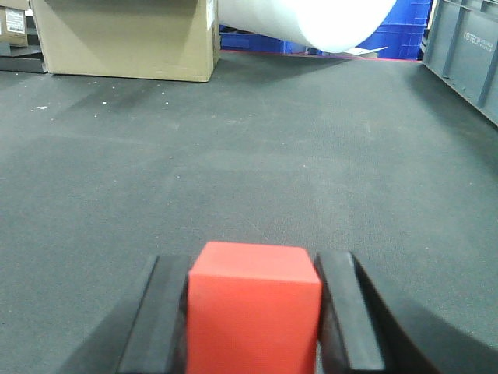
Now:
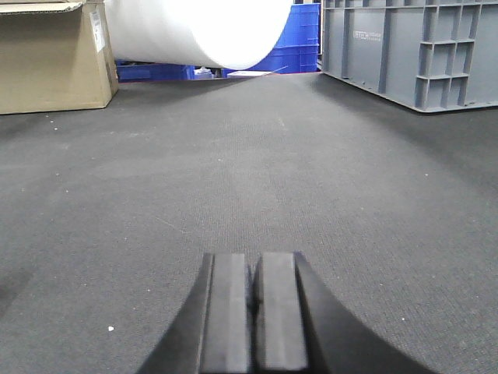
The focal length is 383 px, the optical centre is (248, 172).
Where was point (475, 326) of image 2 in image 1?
out of view
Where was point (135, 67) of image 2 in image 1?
[236, 35]
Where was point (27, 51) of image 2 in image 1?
[149, 25]
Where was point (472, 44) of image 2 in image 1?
out of view
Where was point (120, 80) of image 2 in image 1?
[221, 48]
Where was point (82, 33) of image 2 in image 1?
[197, 12]
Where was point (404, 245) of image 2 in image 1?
[455, 294]
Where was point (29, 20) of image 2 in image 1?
out of view
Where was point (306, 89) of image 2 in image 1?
[402, 85]
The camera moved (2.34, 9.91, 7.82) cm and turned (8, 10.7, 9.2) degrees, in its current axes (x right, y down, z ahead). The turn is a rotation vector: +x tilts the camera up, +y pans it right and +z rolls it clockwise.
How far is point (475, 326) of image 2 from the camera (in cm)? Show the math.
Match in image 1: out of view, so can't triangulate
Depth ≈ 28.6 cm
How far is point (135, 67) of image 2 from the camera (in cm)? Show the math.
Match in image 1: (236, 35)
Lens distortion: small
With the camera's turn undone = (236, 35) rotated by (-8, -10.7, -9.2) degrees = (148, 99)
Disparity in y = 99 - 67 = 32 px
Pixels from centre = 99 - 172 = -73 px
Depth = (focal length × move down - pixels from centre × move ahead) / disparity = (383 × 9.91 - (-73) × 7.82) / 32 = (3795.53 - (-570.86)) / 32 = 4366.39 / 32 = 136.4 cm
